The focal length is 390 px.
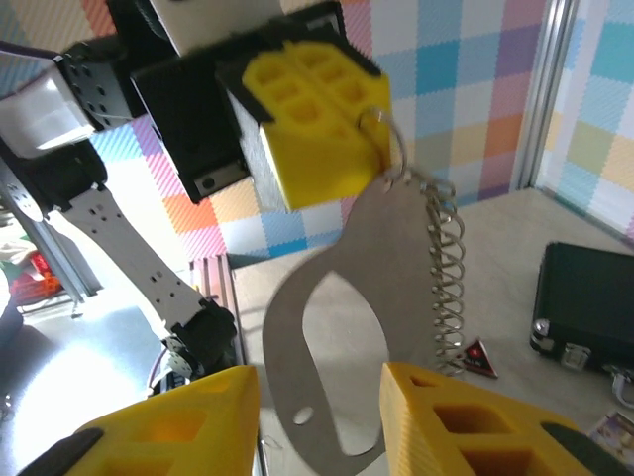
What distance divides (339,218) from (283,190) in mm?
749

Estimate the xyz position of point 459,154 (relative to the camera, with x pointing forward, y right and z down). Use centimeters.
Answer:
(87.0, 32.9, -19.1)

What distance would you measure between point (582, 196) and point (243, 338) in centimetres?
74.7

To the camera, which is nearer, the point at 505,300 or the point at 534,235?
the point at 505,300

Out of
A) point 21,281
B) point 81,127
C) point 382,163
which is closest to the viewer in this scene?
point 382,163

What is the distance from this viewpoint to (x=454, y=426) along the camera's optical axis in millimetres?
73

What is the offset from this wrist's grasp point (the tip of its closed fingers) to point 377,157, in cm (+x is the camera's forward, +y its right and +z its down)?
(2.7, 1.9, -6.0)

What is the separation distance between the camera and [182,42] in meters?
0.162

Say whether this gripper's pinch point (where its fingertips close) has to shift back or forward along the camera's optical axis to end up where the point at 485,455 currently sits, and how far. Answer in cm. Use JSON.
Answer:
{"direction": "back", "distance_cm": 3.4}

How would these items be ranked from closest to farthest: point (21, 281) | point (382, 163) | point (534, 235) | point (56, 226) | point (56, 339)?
point (382, 163), point (56, 226), point (56, 339), point (534, 235), point (21, 281)

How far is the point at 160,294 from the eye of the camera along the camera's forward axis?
47.4cm

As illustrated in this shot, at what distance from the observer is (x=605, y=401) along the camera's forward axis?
48.8 cm

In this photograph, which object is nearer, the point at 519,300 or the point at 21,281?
the point at 519,300

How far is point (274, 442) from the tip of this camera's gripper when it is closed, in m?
0.471

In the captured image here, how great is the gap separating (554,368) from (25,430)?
758 millimetres

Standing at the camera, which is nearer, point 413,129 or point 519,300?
point 519,300

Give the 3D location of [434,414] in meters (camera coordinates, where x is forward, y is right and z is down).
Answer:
(0.068, 0.021, 0.031)

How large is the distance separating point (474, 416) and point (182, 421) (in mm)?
54

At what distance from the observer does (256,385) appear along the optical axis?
0.298 ft

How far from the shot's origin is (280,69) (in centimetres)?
13.9

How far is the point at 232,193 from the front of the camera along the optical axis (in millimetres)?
772

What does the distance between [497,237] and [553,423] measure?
785 millimetres

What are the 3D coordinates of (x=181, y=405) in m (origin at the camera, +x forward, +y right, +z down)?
(0.072, -0.024, 0.031)

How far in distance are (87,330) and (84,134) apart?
517 millimetres

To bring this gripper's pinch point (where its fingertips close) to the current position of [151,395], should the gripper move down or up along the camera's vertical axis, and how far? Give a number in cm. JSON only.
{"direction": "down", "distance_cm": 19.8}

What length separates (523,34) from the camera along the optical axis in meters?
0.753

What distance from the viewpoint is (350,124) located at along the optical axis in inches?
4.87
